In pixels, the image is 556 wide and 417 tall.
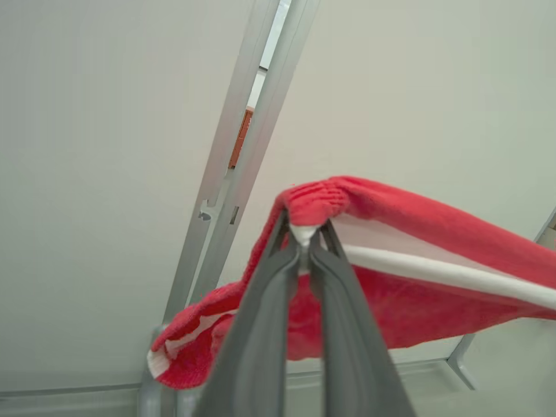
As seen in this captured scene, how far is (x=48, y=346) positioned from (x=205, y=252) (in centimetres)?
32.0

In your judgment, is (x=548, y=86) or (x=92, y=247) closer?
(x=92, y=247)

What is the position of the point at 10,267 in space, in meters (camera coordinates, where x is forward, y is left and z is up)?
(0.429, 0.401, -0.089)

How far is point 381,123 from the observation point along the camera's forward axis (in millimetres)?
490

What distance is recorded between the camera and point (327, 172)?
50.2cm

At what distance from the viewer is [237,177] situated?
1.518 ft

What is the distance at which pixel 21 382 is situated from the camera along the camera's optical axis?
517 mm

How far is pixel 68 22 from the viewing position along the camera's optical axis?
0.318 metres

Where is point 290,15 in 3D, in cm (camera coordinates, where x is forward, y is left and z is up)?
(37.6, -1.7, 26.9)

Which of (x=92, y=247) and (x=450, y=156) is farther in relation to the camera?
(x=450, y=156)

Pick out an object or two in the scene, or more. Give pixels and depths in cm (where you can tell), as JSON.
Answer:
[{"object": "red garment", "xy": [416, 307]}, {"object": "pale wall", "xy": [40, 173], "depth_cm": 38.4}]

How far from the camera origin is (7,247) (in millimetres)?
415

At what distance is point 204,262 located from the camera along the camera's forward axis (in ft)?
1.692

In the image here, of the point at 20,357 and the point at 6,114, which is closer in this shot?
the point at 6,114

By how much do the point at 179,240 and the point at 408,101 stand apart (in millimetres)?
471

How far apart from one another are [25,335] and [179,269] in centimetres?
27.7

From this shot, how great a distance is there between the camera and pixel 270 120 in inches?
17.09

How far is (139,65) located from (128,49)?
0.021 metres
